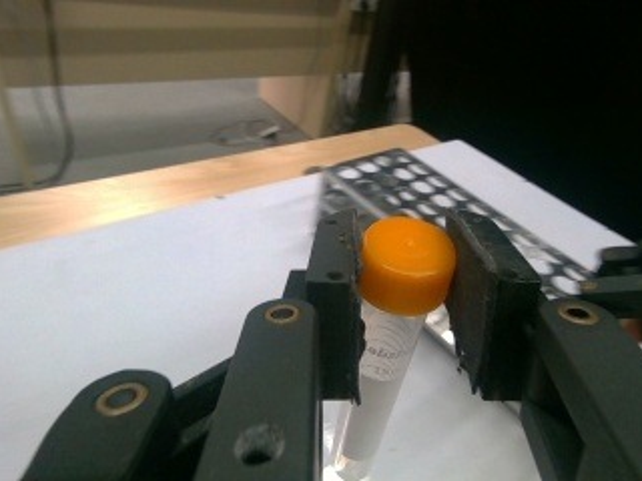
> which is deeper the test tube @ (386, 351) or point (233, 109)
Point (233, 109).
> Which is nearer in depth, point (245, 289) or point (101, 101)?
Point (245, 289).
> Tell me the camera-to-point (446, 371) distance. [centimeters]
Approximately 31 cm.
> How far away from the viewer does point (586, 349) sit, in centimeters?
Approximately 6 cm.
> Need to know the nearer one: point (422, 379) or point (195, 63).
Point (422, 379).
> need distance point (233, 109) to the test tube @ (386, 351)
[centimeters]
Approximately 227 cm.
